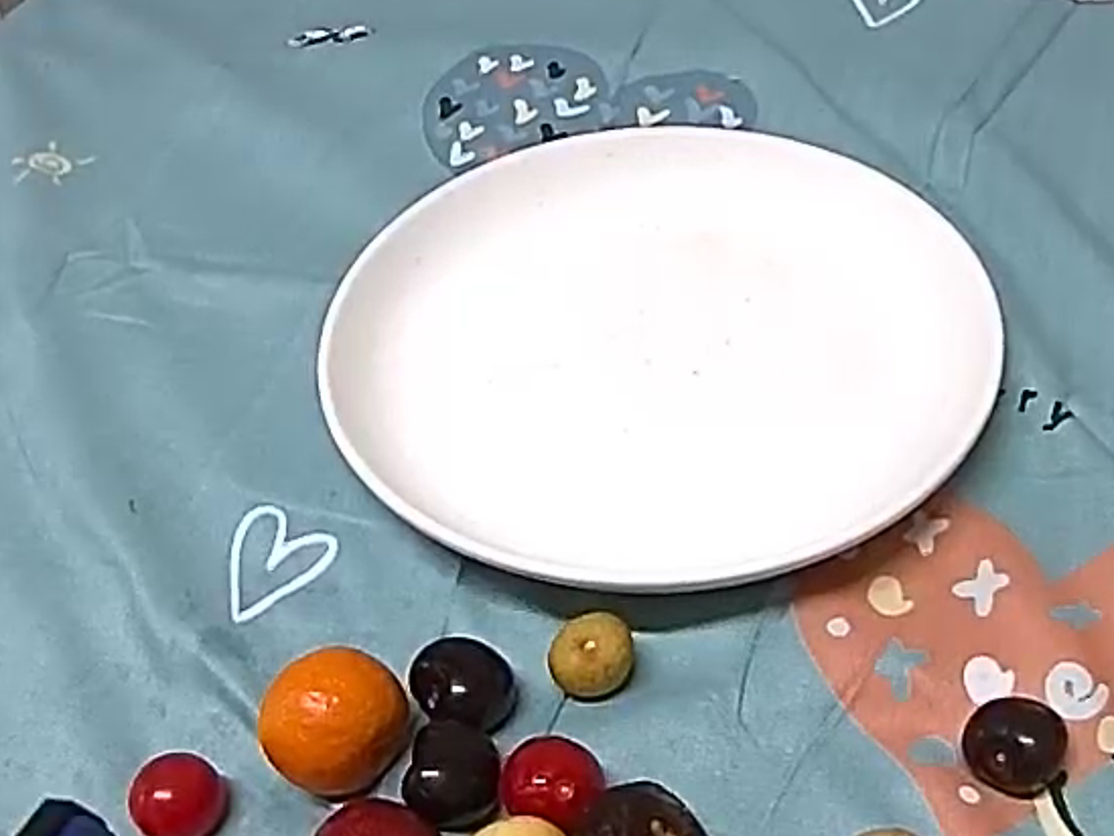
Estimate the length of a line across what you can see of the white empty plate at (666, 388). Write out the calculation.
Real size ≈ 26.0 cm
Edges: (322, 417), (995, 282)
Apparent size = √((995 − 322)² + (417 − 282)²) = 686 px
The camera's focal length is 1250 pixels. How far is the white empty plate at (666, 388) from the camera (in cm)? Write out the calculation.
Depth = focal length × real size ÷ apparent size = 1250 × 26.0 ÷ 686 = 47.4 cm
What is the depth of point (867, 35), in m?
0.66
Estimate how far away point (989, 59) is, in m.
0.64
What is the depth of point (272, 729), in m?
0.35
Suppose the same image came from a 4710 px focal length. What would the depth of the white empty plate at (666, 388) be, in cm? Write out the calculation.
Depth = focal length × real size ÷ apparent size = 4710 × 26.0 ÷ 686 = 178.5 cm
